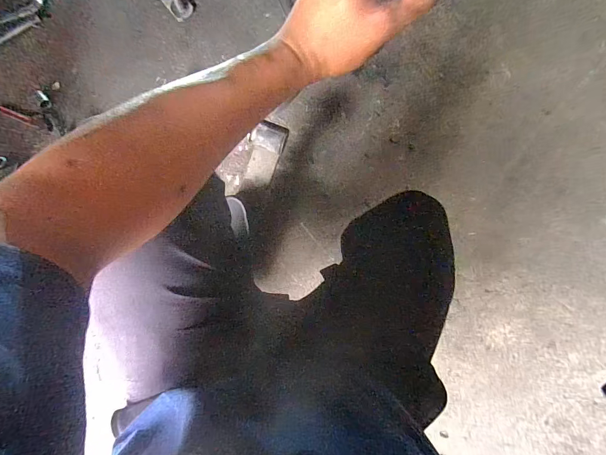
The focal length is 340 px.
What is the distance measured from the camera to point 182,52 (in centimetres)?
87.9

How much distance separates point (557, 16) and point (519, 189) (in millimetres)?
462

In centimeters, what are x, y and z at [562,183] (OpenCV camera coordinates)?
(63.0, -11.0, 88.0)

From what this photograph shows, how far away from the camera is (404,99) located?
2.907 feet

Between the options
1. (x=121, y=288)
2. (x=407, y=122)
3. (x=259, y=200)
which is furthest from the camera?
(x=407, y=122)

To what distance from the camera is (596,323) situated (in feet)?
2.813

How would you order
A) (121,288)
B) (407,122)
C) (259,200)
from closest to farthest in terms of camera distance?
1. (121,288)
2. (259,200)
3. (407,122)

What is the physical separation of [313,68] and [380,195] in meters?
0.618

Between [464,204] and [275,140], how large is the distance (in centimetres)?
49.1

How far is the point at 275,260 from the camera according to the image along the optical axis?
821mm

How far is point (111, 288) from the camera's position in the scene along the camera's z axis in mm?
317

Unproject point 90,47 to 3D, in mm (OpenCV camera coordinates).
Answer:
(-566, -479, 878)

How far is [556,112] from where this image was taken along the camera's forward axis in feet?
2.916

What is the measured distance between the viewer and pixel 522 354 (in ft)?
2.800

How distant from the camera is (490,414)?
0.844 meters

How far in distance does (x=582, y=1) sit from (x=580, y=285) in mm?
721

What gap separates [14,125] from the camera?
955mm

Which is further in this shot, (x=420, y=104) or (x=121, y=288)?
(x=420, y=104)

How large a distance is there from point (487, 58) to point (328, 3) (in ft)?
2.695

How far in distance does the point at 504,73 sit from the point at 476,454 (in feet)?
3.013

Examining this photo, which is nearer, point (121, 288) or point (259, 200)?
point (121, 288)

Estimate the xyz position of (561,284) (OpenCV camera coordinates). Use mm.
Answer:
(620, 136, 872)
